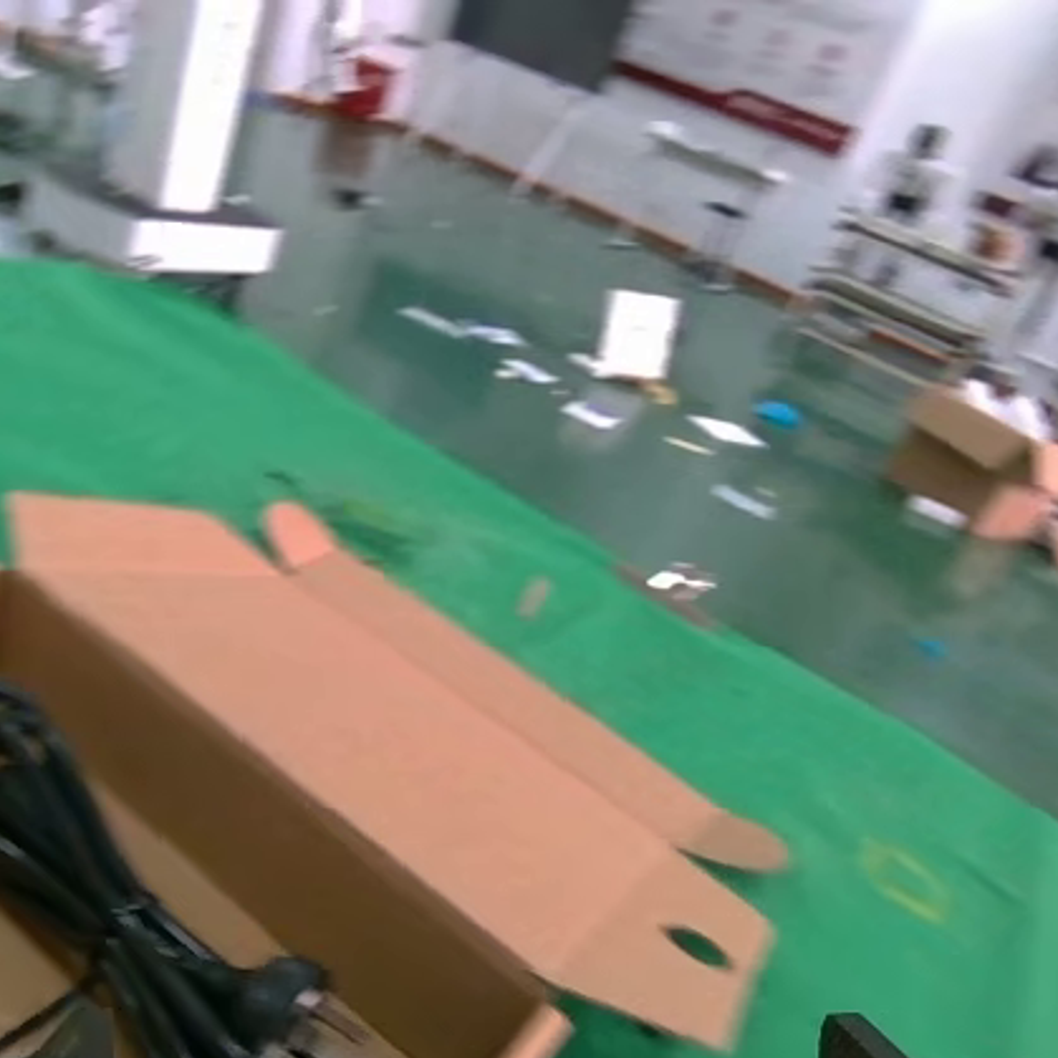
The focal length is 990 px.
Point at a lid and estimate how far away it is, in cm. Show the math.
Position in the image: (559, 872)
Edge pixels: (49, 497), (741, 1010)
Span in pixels = √((741 - 49)² + (1010 - 497)²) = 861 px
True span ≈ 32.2 cm
Distance = focal length · true span / span in pixels = 990 · 32.2 / 861 = 37.0 cm
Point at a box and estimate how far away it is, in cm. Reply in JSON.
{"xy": [334, 781], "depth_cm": 32.1}
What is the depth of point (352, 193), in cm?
528.1
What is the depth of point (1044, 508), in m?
3.77
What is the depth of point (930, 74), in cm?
517.8
